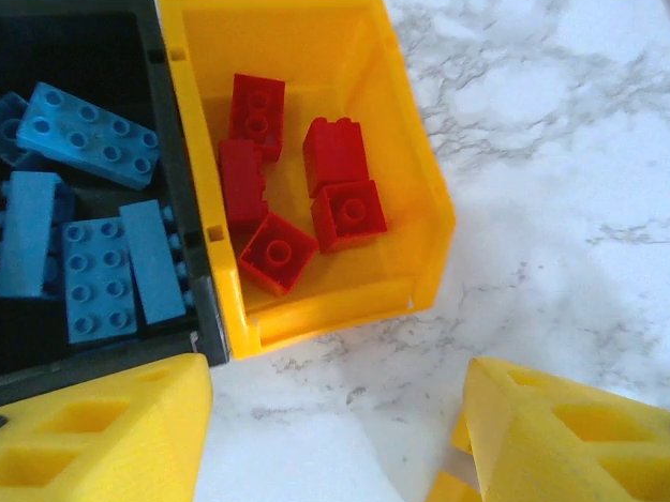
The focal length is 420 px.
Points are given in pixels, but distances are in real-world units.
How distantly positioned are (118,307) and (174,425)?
0.529 ft

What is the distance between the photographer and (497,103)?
1.101 ft

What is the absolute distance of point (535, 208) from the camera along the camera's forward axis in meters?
0.322

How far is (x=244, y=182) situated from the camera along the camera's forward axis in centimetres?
23.4

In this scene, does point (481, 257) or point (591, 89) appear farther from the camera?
point (591, 89)

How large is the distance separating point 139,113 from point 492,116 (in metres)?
0.258

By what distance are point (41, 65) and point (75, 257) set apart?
9.9 centimetres

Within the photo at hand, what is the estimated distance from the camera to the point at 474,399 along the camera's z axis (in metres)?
0.090

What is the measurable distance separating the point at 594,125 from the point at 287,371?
1.070 feet

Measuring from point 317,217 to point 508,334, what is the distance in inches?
6.22

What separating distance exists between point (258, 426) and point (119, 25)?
222 mm

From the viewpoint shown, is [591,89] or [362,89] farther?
[591,89]

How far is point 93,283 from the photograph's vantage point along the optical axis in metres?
0.215

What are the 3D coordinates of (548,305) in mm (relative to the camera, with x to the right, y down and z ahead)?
(156, 40, 306)

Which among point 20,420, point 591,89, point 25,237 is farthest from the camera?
point 591,89

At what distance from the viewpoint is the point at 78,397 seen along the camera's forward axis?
0.072 m

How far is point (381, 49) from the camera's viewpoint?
22.9 centimetres

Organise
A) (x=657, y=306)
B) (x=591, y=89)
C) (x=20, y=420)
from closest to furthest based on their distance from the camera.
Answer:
(x=20, y=420), (x=657, y=306), (x=591, y=89)

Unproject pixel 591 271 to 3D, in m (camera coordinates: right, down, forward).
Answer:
(0.198, 0.016, 0.322)

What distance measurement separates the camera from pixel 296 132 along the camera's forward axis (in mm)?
284

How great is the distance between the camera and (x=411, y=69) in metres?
0.322

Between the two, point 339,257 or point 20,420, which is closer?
point 20,420

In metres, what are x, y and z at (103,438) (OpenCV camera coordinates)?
(-0.034, 0.027, 0.060)
